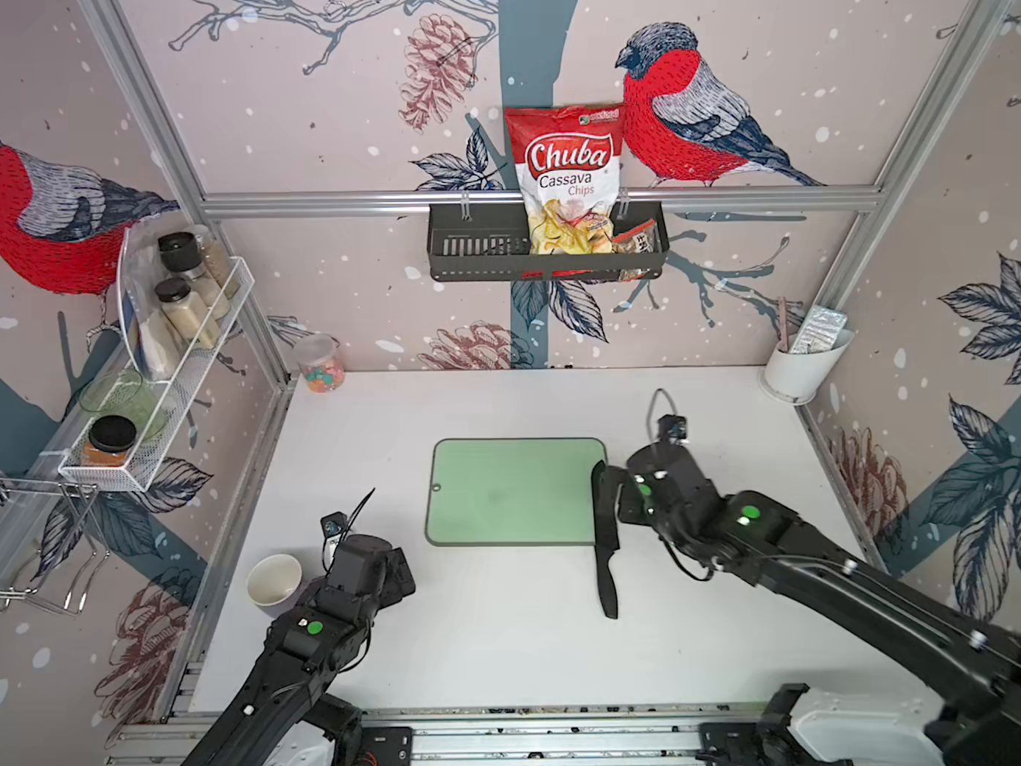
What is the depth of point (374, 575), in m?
0.637
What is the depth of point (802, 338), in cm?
109.7
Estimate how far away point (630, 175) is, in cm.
92.5
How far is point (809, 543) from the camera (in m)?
0.501
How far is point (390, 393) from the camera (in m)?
1.251
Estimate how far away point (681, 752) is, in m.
0.758
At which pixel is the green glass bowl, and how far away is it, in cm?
(127, 394), 71.5 cm
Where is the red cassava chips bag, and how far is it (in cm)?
(568, 158), 80.5 cm
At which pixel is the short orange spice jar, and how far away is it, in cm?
(110, 439), 60.0 cm
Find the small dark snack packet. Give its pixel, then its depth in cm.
(642, 239), 86.9 cm
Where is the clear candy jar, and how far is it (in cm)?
(322, 368), 118.0 cm
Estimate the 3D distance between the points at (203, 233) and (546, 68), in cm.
59.6
